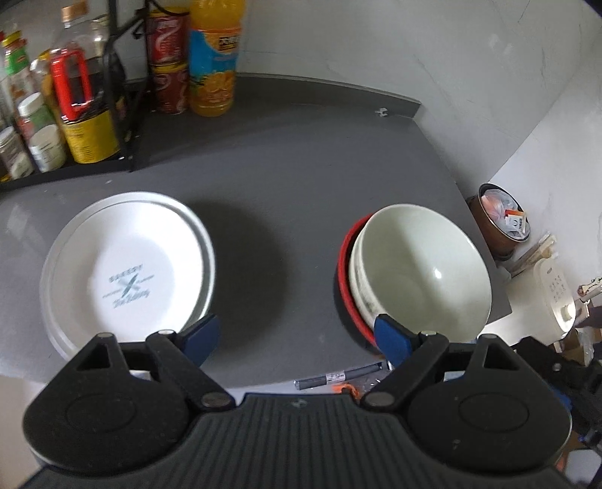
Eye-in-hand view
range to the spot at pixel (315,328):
29.6 cm.
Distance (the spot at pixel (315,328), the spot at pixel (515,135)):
95.6 cm.
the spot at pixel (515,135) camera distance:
68.0 cm.
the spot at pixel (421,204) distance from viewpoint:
43.5 cm.
